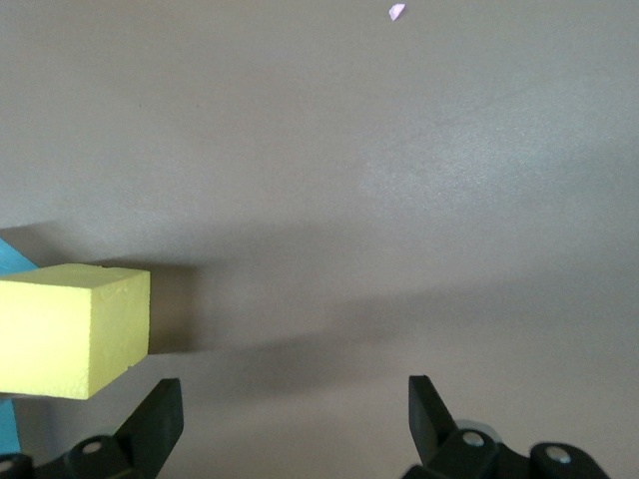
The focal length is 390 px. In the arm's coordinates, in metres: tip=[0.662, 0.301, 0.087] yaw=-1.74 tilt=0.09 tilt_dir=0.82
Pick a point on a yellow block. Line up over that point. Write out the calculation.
Yellow block: at (74, 319)
Spot straight below the gripper: (313, 322)
Gap right in the picture ≈ -0.119 m
Gap up in the picture ≈ 0.018 m
Picture right, in the arm's axes = (cos(yaw), sin(yaw)) = (cos(-1.74), sin(-1.74)) = (-0.168, -0.986)
Picture up, in the arm's axes = (-sin(yaw), cos(yaw)) = (0.986, -0.168)
Move = gap right * picture right + gap up * picture up = -0.119 * (-0.168, -0.986) + 0.018 * (0.986, -0.168) = (0.038, 0.114) m
Target = tip + move = (0.662, 0.301) + (0.038, 0.114) = (0.700, 0.415) m
Distance to move = sqrt(0.038^2 + 0.114^2) = 0.120 m
Lined up before moving (within 0.02 m)? 0.120 >= 0.02, so no
